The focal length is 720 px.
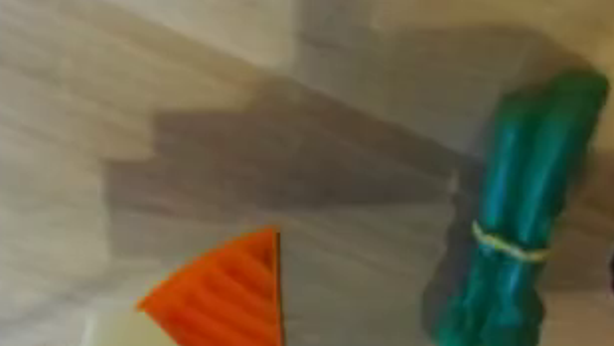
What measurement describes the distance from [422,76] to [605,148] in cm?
6.2

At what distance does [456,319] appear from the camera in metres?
0.224

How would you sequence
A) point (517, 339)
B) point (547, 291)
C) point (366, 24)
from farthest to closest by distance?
point (547, 291), point (517, 339), point (366, 24)

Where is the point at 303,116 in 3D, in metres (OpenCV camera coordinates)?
(-0.001, -0.015, 0.201)

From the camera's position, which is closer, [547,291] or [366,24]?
[366,24]

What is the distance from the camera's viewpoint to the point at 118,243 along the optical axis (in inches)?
8.35

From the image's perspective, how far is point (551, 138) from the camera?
0.613ft

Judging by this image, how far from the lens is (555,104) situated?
0.614ft

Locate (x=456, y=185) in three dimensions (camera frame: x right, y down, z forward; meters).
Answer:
(0.044, 0.004, 0.218)

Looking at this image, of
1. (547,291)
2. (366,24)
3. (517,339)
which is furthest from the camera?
(547,291)

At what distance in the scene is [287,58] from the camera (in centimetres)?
19.3

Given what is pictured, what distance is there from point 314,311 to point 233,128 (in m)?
0.070

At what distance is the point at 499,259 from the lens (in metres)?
0.209

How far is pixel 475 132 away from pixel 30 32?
0.123 metres

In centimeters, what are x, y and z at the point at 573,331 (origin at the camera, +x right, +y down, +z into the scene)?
(9.2, 5.5, 25.1)

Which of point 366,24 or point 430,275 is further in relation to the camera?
point 430,275

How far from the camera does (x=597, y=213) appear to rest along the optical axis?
0.753ft

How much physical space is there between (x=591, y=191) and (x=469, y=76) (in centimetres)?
5.8

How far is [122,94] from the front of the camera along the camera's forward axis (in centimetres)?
19.1

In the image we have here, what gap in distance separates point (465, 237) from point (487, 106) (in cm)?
4.3

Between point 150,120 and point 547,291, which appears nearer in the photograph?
point 150,120

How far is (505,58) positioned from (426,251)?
0.063 m

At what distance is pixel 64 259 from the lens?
0.695 ft
